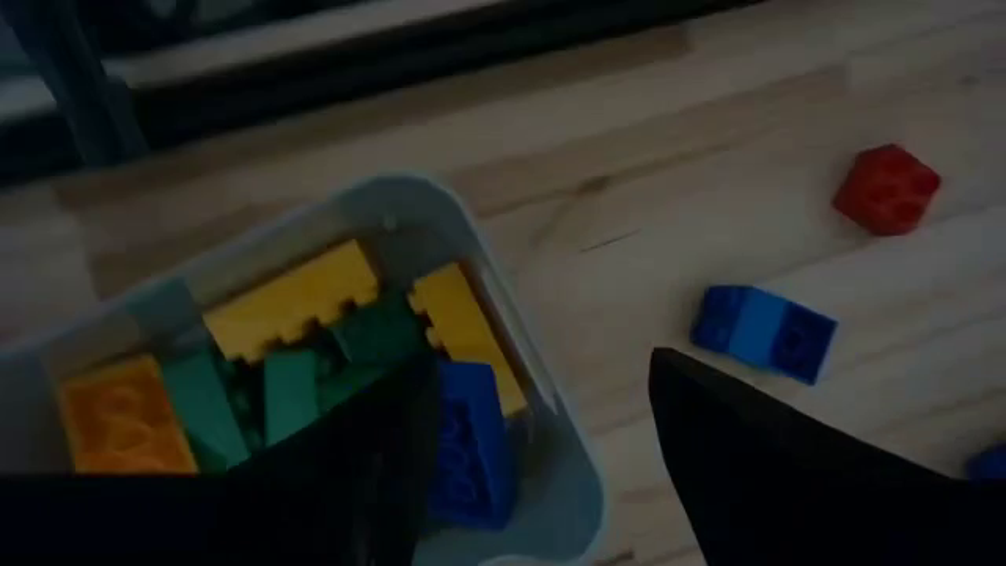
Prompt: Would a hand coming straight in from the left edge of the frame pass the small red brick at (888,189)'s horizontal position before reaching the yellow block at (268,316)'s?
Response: no

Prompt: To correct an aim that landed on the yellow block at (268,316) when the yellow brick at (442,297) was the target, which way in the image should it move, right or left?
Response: right

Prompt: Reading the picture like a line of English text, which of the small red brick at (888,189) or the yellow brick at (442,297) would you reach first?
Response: the yellow brick

